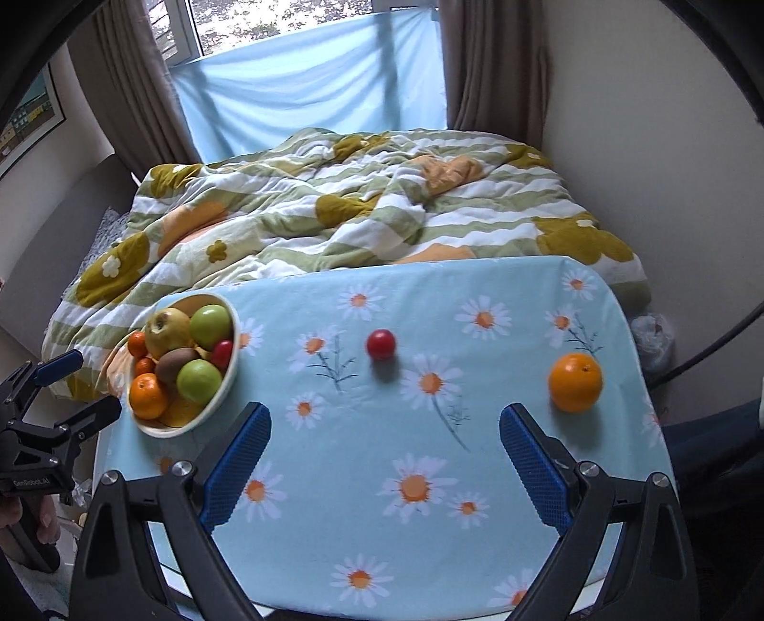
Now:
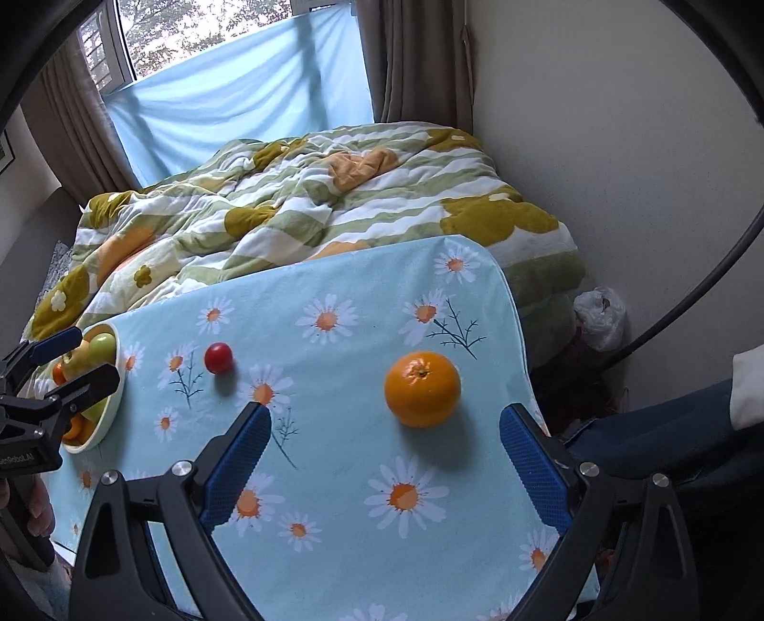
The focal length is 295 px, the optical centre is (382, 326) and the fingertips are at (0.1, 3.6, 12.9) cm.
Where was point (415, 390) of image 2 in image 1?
[581, 382]
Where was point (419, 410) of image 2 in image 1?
[578, 399]
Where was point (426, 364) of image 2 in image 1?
[585, 363]
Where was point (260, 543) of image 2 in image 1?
[427, 526]
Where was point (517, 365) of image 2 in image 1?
[632, 371]
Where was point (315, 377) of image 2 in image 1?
[480, 369]
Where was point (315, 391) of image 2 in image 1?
[482, 382]
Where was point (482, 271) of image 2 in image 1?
[599, 292]
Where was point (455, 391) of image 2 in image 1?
[601, 387]
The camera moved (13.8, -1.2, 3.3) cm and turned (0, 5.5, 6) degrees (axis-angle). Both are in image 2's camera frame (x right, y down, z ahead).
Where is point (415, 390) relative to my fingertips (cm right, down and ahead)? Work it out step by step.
Match in image 1: (581, 382)
Lens distortion: too large to triangulate
Depth: about 20.0 cm
Right of the camera = (x - centre x) * depth / focal length = (415 - 382) * 20.0 / 295 = 2.2 cm
Down from the camera = (y - centre y) * depth / focal length = (390 - 326) * 20.0 / 295 = 4.3 cm
From the fingertips = (right, down, depth) - fingertips = (2.2, 4.3, 20.0) - (0.1, 3.6, 12.9) = (2.1, 0.7, 7.1) cm
Between the fingers? no
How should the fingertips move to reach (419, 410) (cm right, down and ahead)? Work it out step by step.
Match in image 1: (578, 399)
Lens distortion: too large to triangulate
Depth: about 20.0 cm
Right of the camera: about 2.6 cm
Down from the camera: about 5.9 cm
From the fingertips = (right, down, depth) - fingertips = (2.6, 5.9, 20.0) - (0.1, 3.6, 12.9) = (2.5, 2.3, 7.1) cm
Between the fingers? no
